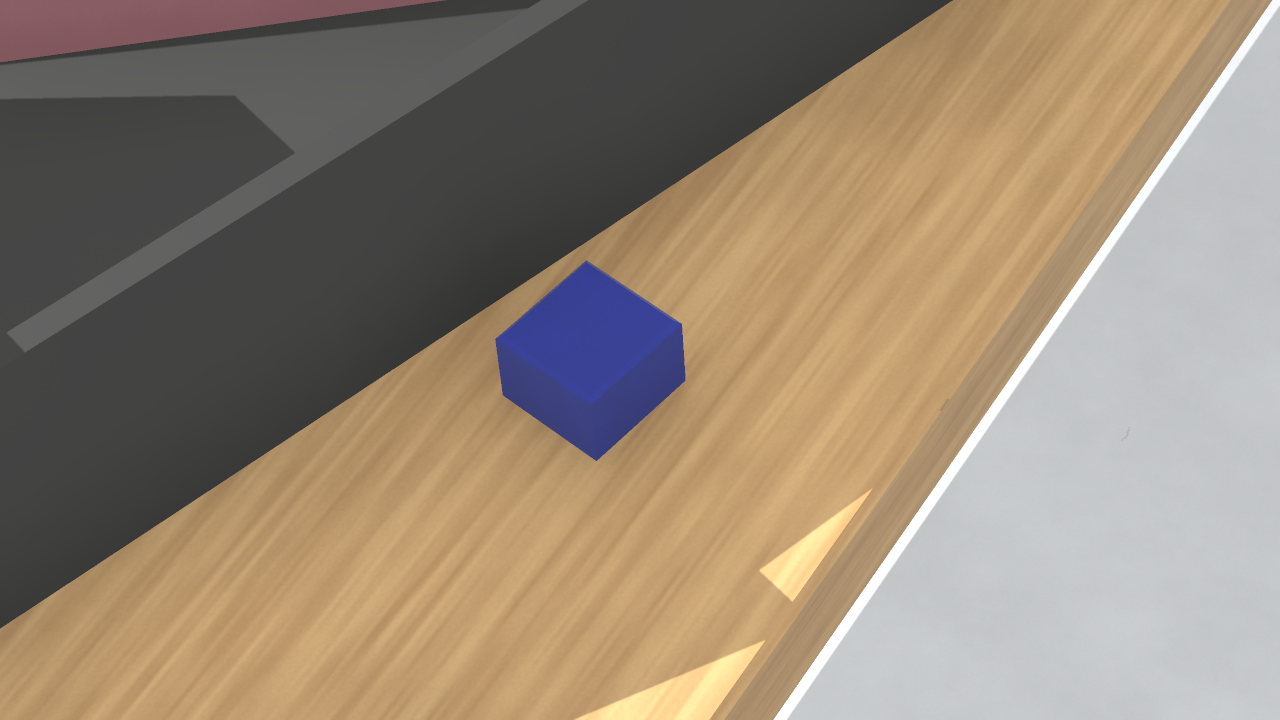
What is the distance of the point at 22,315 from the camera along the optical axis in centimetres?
77.1

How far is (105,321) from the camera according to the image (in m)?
0.681

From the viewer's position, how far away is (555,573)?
0.721m

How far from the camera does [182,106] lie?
80.9 centimetres

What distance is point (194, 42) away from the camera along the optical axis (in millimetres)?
823

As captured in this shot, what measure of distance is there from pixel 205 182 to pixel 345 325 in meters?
0.077

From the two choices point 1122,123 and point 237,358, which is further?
point 1122,123

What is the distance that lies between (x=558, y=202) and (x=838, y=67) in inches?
3.41

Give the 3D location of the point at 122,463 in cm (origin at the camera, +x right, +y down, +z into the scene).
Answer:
(-11.0, 2.2, 71.3)

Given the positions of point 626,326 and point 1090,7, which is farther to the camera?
point 1090,7

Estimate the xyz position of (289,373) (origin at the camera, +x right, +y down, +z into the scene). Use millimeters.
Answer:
(-77, 3, 734)

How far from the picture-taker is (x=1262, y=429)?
1.495m

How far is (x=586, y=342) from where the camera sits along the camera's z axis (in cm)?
73.2

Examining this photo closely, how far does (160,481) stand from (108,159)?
0.351 feet

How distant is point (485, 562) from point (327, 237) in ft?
0.256

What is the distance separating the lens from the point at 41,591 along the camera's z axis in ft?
2.368

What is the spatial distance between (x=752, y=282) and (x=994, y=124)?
0.075 m

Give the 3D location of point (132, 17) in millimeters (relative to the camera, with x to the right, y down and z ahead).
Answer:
(-123, -83, 815)

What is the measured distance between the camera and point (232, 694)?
2.318 ft

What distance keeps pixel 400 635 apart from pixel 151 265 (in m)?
0.097

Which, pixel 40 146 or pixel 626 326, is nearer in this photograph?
pixel 626 326
